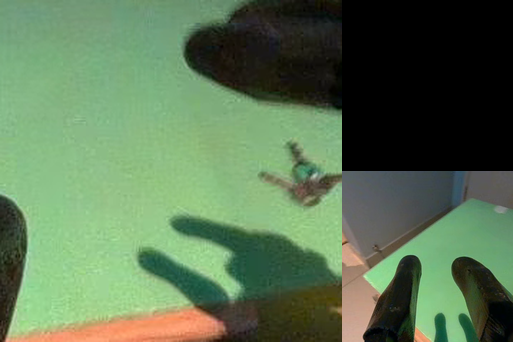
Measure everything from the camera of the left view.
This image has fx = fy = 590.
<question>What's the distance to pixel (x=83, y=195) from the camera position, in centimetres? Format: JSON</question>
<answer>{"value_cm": 36}</answer>
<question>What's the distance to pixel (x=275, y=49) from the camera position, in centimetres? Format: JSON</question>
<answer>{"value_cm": 18}</answer>
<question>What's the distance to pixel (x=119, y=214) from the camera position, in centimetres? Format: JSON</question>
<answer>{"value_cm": 35}</answer>
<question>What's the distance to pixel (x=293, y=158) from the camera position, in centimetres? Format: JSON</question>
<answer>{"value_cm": 41}</answer>
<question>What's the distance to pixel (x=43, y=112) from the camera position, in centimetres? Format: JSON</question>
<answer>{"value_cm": 42}</answer>
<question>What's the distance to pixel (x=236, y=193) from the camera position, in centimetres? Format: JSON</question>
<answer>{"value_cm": 38}</answer>
